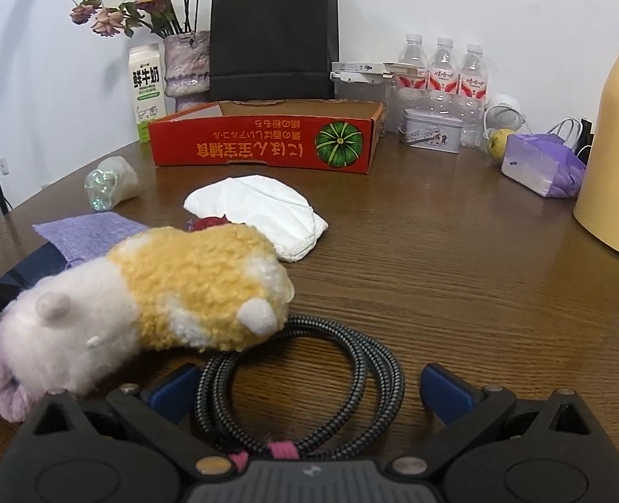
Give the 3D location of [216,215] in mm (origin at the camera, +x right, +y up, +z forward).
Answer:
(-72, 29, 254)

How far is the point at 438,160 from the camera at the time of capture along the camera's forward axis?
1.622 ft

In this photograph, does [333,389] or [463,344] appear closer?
[333,389]

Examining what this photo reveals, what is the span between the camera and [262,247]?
138 millimetres

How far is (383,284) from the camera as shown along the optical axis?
21.9 cm

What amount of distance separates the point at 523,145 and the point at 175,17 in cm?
71.2

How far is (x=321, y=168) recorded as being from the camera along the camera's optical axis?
1.375 ft

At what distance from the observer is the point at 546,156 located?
37.7 centimetres

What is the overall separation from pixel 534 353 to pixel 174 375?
19.2 centimetres

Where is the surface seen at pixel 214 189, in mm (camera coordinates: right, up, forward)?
(-81, 54, 275)

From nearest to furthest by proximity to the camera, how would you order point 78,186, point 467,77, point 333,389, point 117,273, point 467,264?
point 117,273 < point 333,389 < point 467,264 < point 78,186 < point 467,77

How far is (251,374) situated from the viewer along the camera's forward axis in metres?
0.155

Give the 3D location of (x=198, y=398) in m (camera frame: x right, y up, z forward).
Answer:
(-0.045, -0.058, 0.120)

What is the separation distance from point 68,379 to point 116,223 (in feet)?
0.729

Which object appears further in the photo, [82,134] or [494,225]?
[82,134]

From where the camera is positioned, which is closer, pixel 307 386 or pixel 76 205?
pixel 307 386

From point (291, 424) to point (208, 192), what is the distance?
20.4 centimetres

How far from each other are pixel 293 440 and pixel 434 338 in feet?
0.322

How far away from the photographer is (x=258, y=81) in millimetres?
601

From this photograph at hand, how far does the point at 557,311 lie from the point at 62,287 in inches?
11.41

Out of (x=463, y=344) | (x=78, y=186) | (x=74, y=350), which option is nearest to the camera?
(x=74, y=350)

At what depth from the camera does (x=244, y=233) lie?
0.138 m

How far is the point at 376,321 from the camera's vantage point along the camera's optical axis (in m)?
0.189
